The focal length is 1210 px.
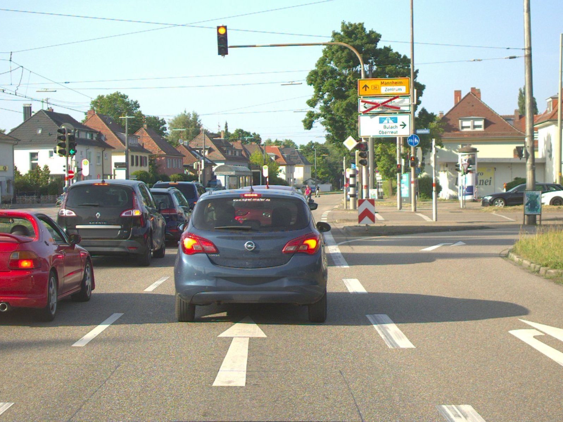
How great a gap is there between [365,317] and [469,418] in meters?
6.08

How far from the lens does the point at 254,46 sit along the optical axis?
46.5 meters

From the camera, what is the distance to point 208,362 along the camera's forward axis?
34.0 ft

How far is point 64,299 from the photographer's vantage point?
43.8ft

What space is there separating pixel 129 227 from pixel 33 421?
14.4 m

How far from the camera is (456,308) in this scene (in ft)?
50.3

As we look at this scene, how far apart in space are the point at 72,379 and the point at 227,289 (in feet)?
11.8

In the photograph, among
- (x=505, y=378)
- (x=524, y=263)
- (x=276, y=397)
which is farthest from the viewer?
(x=524, y=263)

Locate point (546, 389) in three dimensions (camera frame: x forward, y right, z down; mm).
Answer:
(9217, 2014, 1346)

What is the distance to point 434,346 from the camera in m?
11.5

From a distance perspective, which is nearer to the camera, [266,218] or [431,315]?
[266,218]

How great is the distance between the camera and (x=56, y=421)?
25.5ft

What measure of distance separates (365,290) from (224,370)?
7.67m

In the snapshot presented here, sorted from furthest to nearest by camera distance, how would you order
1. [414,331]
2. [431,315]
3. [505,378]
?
1. [431,315]
2. [414,331]
3. [505,378]

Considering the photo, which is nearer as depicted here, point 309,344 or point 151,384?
point 151,384

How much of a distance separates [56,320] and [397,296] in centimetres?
559

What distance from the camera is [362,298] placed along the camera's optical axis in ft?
54.1

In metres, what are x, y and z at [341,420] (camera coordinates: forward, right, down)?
(7.96, 0.39, 1.37)

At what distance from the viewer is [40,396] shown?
8730 mm

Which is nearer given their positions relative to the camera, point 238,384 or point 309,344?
point 238,384

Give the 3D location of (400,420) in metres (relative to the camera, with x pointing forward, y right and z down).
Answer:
(8.01, 0.79, 1.38)

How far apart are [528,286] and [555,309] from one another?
3449 mm

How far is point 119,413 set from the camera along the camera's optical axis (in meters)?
8.13
